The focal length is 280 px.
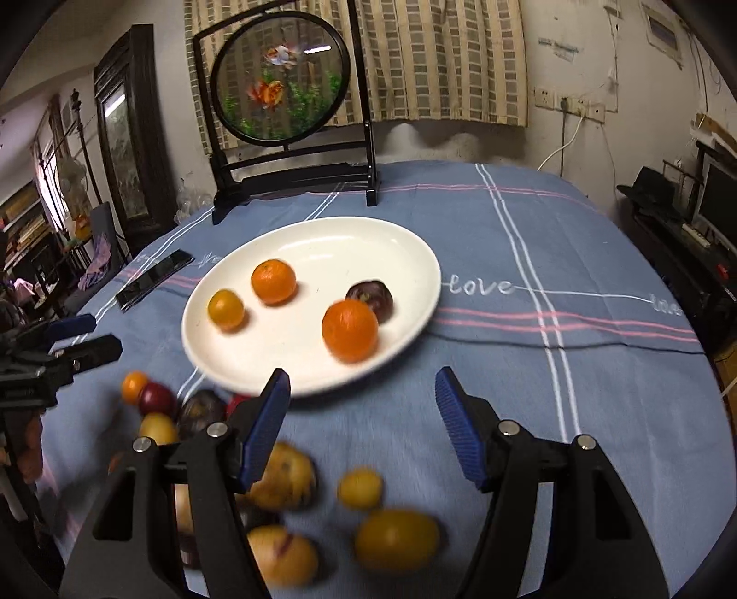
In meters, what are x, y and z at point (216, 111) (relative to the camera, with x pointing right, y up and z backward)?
(-0.315, 0.403, -0.441)

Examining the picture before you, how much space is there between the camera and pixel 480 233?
0.34 m

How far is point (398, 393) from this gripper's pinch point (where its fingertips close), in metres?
0.07

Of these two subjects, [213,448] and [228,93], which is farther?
[228,93]

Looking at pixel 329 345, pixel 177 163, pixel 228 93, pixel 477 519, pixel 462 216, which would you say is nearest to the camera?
pixel 477 519

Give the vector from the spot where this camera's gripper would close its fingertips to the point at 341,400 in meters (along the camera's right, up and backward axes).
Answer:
(-0.018, -0.034, -0.063)

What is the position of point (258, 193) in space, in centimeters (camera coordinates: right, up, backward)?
(-23.2, 23.5, -55.8)

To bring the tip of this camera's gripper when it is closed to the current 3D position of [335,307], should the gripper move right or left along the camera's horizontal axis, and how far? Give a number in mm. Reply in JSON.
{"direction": "left", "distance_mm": 23}

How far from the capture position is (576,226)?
0.33 m

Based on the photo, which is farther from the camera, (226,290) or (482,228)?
(482,228)

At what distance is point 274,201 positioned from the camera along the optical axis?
54.7 centimetres

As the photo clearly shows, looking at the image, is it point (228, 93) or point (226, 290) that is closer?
point (226, 290)

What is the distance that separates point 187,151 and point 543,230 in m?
1.69

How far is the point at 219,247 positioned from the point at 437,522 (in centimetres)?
47.9

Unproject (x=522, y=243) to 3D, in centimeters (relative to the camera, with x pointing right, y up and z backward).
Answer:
(19.3, 7.0, -30.5)

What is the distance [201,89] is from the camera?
0.41 metres

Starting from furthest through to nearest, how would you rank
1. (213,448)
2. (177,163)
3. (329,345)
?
1. (177,163)
2. (329,345)
3. (213,448)

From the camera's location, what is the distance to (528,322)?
0.22 meters

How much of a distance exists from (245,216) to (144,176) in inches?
49.89

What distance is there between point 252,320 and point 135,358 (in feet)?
0.54

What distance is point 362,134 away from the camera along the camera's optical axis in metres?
0.98

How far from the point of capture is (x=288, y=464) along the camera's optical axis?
0.13 meters

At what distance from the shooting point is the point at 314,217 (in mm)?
457

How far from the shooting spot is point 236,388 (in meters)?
0.17

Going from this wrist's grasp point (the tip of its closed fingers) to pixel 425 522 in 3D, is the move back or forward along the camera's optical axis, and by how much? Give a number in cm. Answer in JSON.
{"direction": "back", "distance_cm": 2.9}

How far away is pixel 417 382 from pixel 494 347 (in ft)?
0.23

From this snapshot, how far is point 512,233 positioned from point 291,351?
30.0 centimetres
